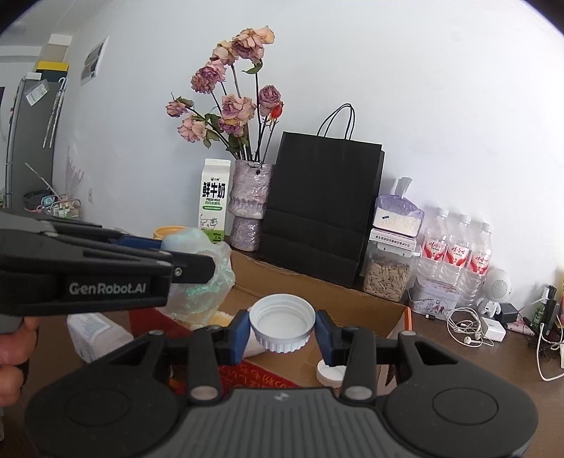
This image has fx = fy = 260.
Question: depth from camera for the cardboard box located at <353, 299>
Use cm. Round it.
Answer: 39 cm.

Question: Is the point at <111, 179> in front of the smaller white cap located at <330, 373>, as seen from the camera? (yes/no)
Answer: No.

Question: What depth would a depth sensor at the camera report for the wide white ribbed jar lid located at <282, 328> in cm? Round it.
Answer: 13 cm.

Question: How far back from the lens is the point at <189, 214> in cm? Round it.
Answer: 92 cm.

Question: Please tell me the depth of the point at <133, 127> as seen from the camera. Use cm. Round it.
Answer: 100 cm.

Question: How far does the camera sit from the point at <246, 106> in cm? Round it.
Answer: 52 cm.

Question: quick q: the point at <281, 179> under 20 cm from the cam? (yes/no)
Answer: No.

